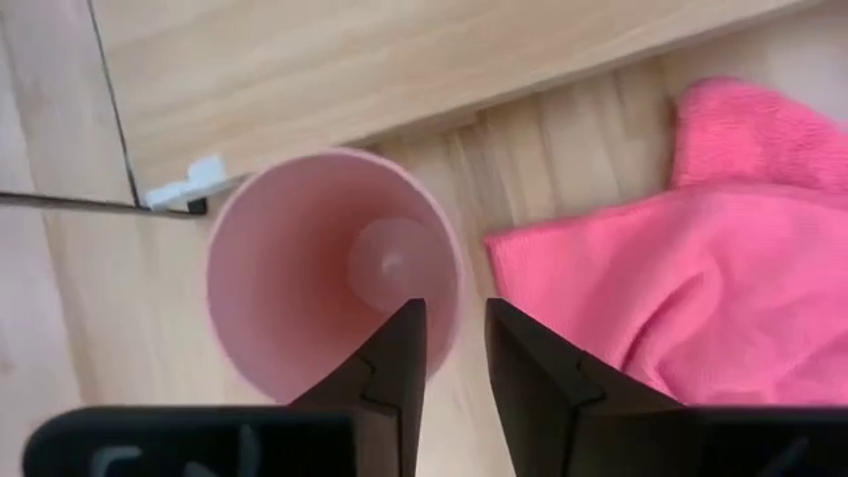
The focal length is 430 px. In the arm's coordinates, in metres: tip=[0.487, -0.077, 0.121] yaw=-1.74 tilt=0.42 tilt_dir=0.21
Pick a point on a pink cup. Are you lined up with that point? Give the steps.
Pink cup: pixel (334, 245)
Where the gripper would land: (479, 284)
Offset right in the picture ≈ -0.067 m
Offset up in the picture ≈ 0.020 m
Picture right, in the arm's axes = (cos(yaw), sin(yaw)) = (cos(-1.74), sin(-1.74)) = (-0.168, -0.986)
Picture up, in the arm's axes = (-sin(yaw), cos(yaw)) = (0.986, -0.168)
Move = offset right * picture right + offset up * picture up = -0.067 * (-0.168, -0.986) + 0.020 * (0.986, -0.168) = (0.031, 0.063) m
New position = tip + move = (0.487, -0.077) + (0.031, 0.063) = (0.518, -0.014) m
Length of the move = sqrt(0.031^2 + 0.063^2) = 0.070 m
Lined up (within 0.02 m)? 0.070 >= 0.02, so no
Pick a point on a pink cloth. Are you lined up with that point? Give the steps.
Pink cloth: pixel (687, 282)
Where the gripper would land: (479, 284)
Offset right in the picture ≈ 0.096 m
Offset up in the picture ≈ 0.003 m
Picture right, in the arm's axes = (cos(yaw), sin(yaw)) = (cos(-1.74), sin(-1.74)) = (-0.168, -0.986)
Picture up, in the arm's axes = (-sin(yaw), cos(yaw)) = (0.986, -0.168)
Move = offset right * picture right + offset up * picture up = 0.096 * (-0.168, -0.986) + 0.003 * (0.986, -0.168) = (-0.013, -0.095) m
New position = tip + move = (0.487, -0.077) + (-0.013, -0.095) = (0.474, -0.172) m
Length of the move = sqrt((-0.013)^2 + (-0.095)^2) = 0.096 m
Lined up (within 0.02 m)? 0.096 >= 0.02, so no
